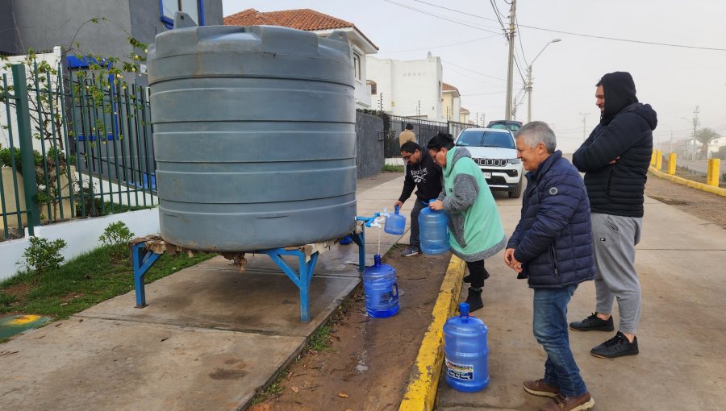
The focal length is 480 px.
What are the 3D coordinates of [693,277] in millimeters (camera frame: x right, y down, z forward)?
(3607, 788, 5238)

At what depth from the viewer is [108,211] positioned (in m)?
6.50

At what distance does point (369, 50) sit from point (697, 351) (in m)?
23.6

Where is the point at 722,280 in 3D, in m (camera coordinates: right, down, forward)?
(3.82, 0.80, 5.10)

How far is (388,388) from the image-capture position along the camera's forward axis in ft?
9.71

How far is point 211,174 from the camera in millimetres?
3480

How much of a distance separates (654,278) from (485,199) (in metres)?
2.65

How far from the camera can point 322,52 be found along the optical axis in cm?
366

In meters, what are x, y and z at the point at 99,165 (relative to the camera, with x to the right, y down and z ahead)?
(-3.29, -0.50, 5.99)

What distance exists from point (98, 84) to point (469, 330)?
6562 millimetres

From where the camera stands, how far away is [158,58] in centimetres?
361

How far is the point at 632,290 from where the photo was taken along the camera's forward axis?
3.30m

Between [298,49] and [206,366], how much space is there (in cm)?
229

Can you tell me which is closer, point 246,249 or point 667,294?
point 246,249

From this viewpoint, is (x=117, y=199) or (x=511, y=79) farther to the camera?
(x=511, y=79)

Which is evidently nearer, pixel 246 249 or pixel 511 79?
pixel 246 249

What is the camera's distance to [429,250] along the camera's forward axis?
4.30 m

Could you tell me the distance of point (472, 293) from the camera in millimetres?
4406

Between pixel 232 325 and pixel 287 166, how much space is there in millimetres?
1327

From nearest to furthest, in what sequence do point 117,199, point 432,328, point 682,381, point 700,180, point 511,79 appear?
point 682,381 < point 432,328 < point 117,199 < point 700,180 < point 511,79

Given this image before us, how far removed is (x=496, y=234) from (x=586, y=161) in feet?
3.28

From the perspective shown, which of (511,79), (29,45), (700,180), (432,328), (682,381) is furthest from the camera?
(511,79)

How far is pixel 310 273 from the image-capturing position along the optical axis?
12.5 feet
